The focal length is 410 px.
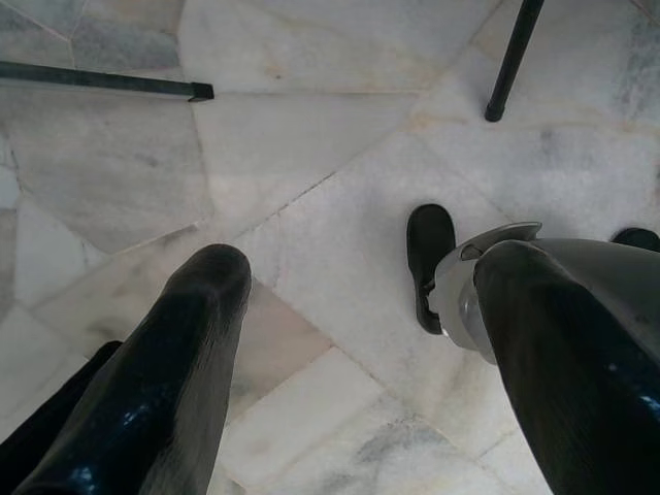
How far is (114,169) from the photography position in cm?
63.6

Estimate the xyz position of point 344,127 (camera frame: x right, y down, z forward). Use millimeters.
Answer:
(24, -179, 603)

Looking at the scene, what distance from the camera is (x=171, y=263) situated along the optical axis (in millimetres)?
648

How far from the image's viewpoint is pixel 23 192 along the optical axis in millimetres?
653

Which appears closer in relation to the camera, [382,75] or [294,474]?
[382,75]

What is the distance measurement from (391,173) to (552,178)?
0.229 m

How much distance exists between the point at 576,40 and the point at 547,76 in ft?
0.195

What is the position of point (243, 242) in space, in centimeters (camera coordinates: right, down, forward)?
(-13.0, -1.1, 63.5)

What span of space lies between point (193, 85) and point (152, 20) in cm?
12.4

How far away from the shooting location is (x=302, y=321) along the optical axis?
2.098 feet

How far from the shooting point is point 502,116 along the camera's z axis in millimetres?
574

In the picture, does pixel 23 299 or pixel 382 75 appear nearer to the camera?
pixel 382 75

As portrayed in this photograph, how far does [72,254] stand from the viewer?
2.160 ft

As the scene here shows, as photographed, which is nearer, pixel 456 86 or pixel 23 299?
pixel 456 86

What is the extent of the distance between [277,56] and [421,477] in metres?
0.683

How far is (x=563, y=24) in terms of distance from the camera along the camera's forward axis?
1.835 feet

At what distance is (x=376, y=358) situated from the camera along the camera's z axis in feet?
2.082

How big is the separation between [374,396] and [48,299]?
1.802 ft

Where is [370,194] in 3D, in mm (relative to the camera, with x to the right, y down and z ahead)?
(62, -82, 610)

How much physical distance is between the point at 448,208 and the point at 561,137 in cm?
18.5

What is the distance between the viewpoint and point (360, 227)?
2.024 ft
